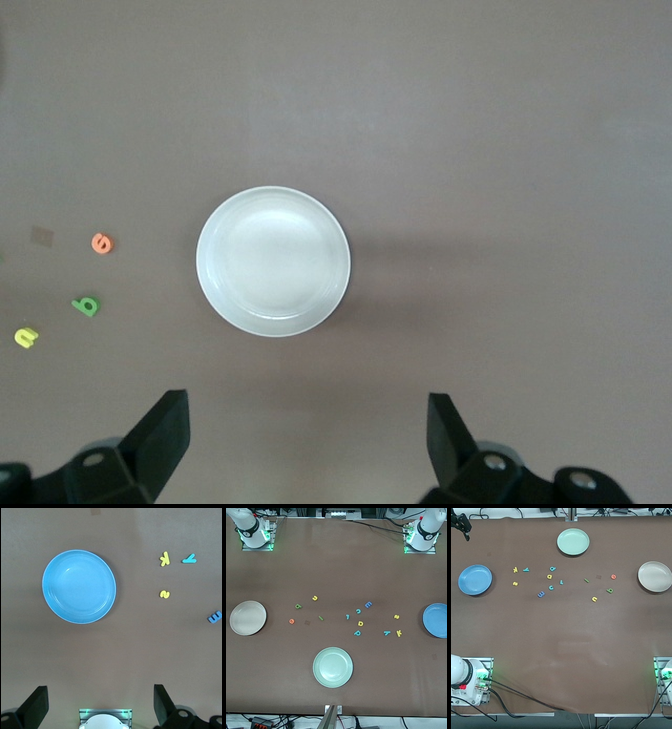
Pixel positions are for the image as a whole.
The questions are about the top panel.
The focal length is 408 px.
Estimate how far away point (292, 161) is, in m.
0.52
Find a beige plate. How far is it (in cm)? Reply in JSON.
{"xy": [274, 262], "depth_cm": 54.2}
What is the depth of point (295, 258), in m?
0.54
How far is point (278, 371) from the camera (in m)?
0.58
